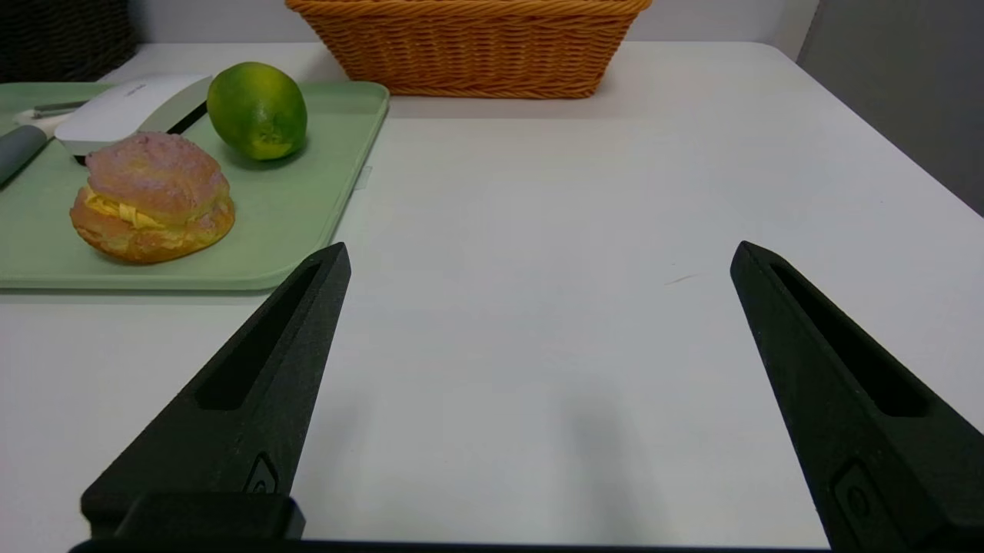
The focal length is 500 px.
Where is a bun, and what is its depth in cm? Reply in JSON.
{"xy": [151, 212], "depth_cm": 25.8}
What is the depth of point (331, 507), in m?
0.180
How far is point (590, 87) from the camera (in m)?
0.435
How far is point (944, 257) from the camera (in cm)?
28.1
